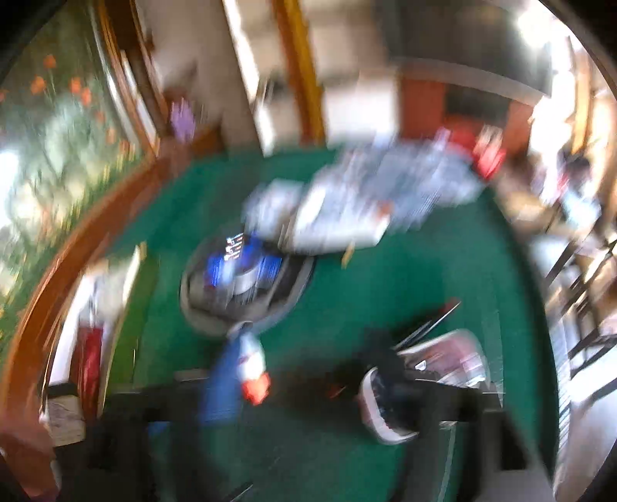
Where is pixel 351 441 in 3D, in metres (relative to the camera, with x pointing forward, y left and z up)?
(0.151, -0.038, -0.141)

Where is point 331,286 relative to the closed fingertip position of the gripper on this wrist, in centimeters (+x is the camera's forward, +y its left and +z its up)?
(13.0, -2.8, 1.4)

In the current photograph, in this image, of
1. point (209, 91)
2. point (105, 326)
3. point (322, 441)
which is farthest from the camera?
point (209, 91)

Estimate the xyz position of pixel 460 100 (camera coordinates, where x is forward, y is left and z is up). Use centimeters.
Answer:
(96.2, -97.3, 104.1)

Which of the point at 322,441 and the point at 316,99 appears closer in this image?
the point at 322,441

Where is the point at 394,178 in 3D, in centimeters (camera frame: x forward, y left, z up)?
(38.2, -16.0, 15.8)

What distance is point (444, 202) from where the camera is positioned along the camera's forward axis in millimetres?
320

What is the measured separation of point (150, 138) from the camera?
109.5 centimetres

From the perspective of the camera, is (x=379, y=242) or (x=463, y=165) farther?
(x=463, y=165)

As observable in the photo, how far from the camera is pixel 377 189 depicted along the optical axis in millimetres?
364

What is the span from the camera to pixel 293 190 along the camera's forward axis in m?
0.409

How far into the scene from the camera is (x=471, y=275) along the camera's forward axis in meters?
0.228

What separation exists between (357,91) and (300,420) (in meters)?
1.588

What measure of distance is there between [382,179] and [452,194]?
0.418ft

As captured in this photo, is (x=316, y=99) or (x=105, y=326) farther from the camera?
(x=316, y=99)

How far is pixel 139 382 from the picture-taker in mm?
210

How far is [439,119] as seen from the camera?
44.39 inches

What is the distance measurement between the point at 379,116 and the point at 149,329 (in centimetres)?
159.0

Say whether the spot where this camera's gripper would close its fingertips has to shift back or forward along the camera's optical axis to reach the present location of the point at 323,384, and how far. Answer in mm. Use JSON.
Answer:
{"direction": "forward", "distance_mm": 61}

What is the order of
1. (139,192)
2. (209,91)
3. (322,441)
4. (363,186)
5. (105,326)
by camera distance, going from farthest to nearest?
1. (209,91)
2. (139,192)
3. (363,186)
4. (105,326)
5. (322,441)

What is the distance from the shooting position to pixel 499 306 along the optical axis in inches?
7.62

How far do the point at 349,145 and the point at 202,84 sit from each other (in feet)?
5.058

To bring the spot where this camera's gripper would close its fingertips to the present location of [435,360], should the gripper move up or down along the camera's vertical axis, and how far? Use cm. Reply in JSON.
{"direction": "down", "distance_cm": 3.6}

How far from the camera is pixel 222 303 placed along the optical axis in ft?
0.887

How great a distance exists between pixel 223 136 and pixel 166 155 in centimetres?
53.4

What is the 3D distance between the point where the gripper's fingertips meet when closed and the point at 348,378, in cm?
9.4

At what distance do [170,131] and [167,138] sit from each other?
0.191 feet
